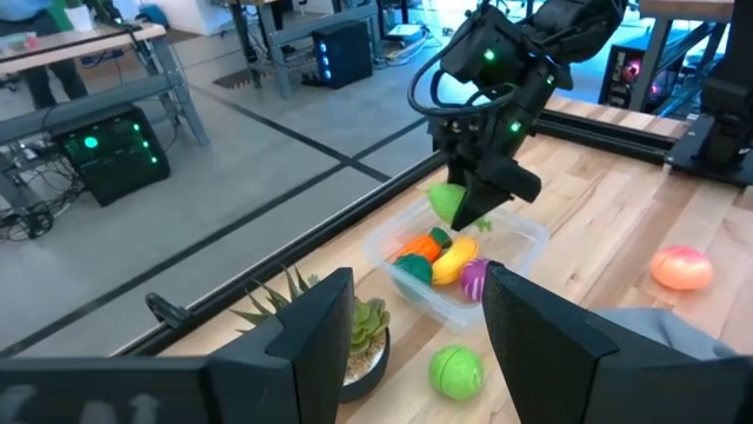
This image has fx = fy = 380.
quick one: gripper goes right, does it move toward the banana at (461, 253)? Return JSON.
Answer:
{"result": true}
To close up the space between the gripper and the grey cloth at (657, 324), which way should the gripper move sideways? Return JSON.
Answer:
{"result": "right"}
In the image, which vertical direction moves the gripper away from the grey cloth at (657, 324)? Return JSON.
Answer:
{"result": "up"}
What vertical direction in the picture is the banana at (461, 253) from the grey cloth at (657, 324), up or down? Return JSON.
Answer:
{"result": "up"}
